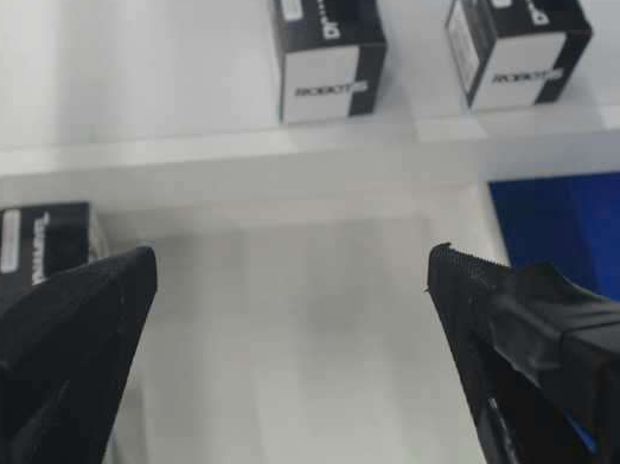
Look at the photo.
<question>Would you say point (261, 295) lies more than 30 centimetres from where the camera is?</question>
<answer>Yes</answer>
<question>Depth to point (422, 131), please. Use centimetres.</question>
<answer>Estimated at 39.8 centimetres.</answer>
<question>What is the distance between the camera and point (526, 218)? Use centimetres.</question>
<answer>It's 46.2 centimetres away.</answer>
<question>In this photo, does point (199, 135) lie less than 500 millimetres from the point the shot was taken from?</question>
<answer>Yes</answer>
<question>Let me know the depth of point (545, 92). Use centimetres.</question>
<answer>Maybe 39.9 centimetres.</answer>
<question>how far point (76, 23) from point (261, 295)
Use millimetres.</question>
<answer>Roughly 181 millimetres.</answer>
